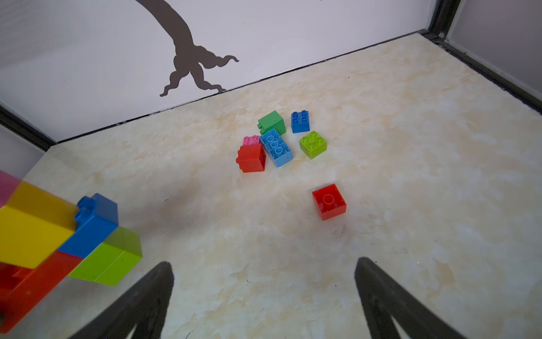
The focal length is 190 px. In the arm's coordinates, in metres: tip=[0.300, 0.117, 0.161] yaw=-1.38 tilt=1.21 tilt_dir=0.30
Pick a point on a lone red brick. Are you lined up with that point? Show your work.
Lone red brick: at (329, 202)
Spot straight below the gripper: (306, 310)
Gap right in the picture ~ 0.047 m
Gap up in the picture ~ 0.103 m
Picture right, in the arm's axes = (cos(yaw), sin(yaw)) = (cos(-1.38), sin(-1.38)) = (0.190, -0.982)
Picture up, in the arm's axes = (-sin(yaw), cos(yaw)) = (0.982, 0.190)
Move = gap right * picture right + gap up * picture up = 0.047 * (0.190, -0.982) + 0.103 * (0.982, 0.190) = (0.110, -0.027) m
New position = tip + move = (0.300, 0.117) + (0.110, -0.027) = (0.410, 0.090) m
Distance to move = sqrt(0.110**2 + (-0.027)**2) = 0.113 m
Lined up (within 0.02 m)? 0.113 >= 0.02, so no
